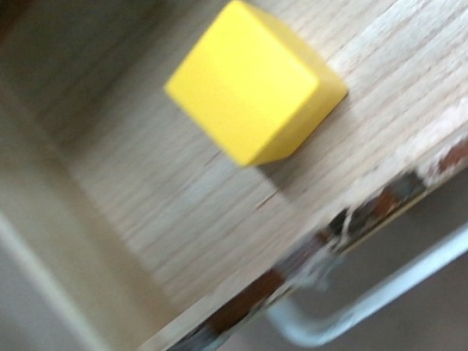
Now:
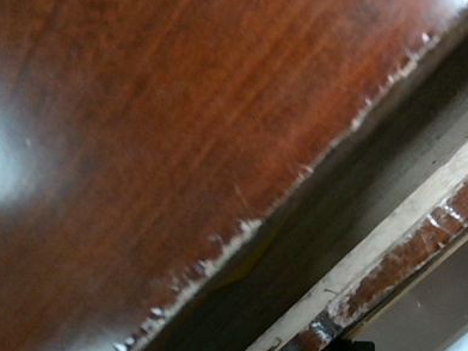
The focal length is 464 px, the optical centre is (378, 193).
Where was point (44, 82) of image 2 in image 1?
out of view
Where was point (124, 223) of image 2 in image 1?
out of view
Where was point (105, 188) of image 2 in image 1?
out of view
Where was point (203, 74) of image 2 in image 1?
out of view
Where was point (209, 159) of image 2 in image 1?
out of view
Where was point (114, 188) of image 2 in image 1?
out of view
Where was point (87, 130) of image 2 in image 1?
out of view
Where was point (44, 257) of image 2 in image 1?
out of view
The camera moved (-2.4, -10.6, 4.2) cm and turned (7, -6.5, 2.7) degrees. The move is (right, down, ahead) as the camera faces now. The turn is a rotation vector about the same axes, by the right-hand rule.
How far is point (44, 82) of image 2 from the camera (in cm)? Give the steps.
In image 1: out of view, so can't triangulate
Depth ≈ 13.3 cm
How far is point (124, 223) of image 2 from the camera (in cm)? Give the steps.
In image 1: out of view, so can't triangulate
Depth ≈ 12.6 cm
